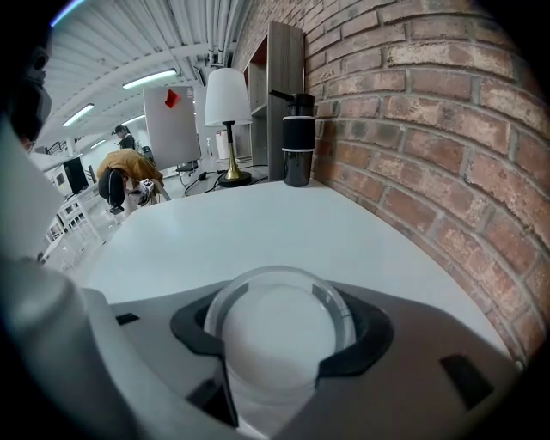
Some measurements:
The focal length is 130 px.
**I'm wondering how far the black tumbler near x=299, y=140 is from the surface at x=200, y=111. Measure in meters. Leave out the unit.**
1.533

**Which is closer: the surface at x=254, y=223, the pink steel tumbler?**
pink steel tumbler not found

